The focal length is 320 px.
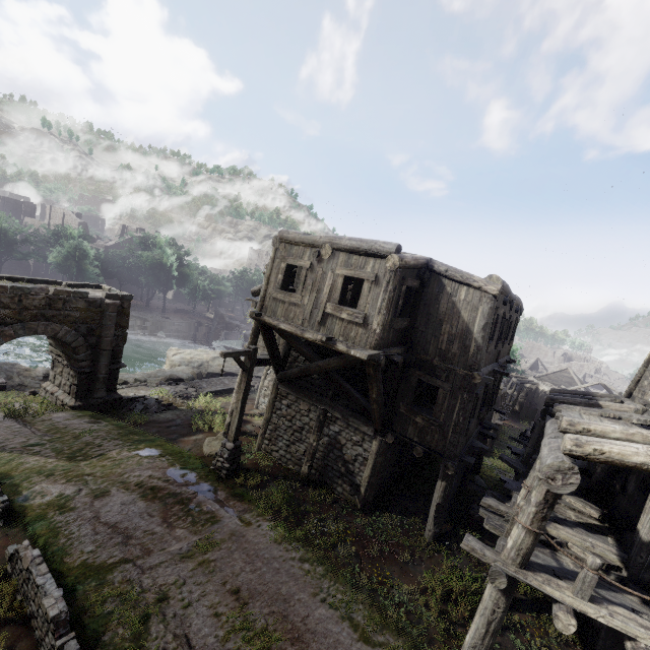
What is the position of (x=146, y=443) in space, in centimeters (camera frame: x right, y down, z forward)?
(-698, 463, 1272)

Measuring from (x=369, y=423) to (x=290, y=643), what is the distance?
598 cm

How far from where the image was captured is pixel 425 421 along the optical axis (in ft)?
33.8

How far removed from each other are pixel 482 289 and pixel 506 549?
255 inches

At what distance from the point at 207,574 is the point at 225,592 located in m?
0.64

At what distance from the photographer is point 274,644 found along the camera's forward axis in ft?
20.4

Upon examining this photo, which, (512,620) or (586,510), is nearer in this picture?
(512,620)

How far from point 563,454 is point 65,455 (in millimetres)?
14264

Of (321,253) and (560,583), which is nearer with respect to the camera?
(560,583)

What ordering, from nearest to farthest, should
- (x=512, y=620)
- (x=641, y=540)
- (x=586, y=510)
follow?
(x=641, y=540), (x=512, y=620), (x=586, y=510)

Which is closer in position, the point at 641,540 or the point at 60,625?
the point at 60,625

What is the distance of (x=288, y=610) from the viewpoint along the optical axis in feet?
22.7

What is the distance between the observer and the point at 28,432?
12.4 m

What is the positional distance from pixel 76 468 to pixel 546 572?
1287cm

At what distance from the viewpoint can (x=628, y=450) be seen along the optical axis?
18.3 ft

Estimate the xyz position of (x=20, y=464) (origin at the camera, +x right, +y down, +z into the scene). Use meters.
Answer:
(-9.49, 4.36, 10.14)

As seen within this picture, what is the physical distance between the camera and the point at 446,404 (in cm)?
1006

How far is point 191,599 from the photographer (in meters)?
6.75

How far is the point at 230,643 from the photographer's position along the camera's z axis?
609 centimetres

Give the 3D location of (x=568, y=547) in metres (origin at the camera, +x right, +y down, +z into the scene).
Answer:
(5.51, 5.05, 7.37)

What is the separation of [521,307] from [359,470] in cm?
1138

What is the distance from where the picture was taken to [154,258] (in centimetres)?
5259

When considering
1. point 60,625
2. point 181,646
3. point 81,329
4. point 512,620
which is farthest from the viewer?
point 81,329
